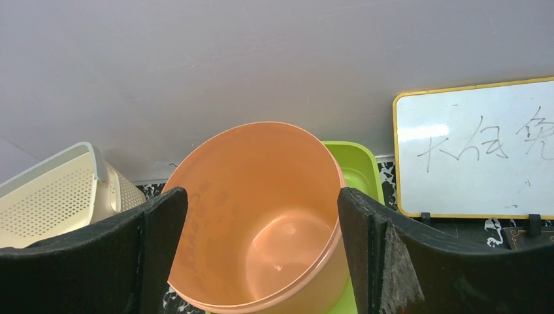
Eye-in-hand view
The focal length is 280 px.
### I wonder if the point at (213, 296) is further away from the camera than the whiteboard at (477, 144).
No

### The point at (418, 13) — depth (mm)?
Approx. 377 mm

### Tell me the distance from the viewpoint to the point at (97, 75). In mm, please.
Approx. 521 mm

### Is the point at (40, 201) nearer to the point the photo was taken from than the point at (245, 186)?
No

### need distance the point at (445, 161) to the whiteboard at (477, 144)
In mm, please.
Approx. 53 mm

### How far is the point at (213, 296) away from the point at (245, 186) (mm)?
Approx. 177 mm

### depth of the point at (102, 244)
In mm, please.
Approx. 75 mm

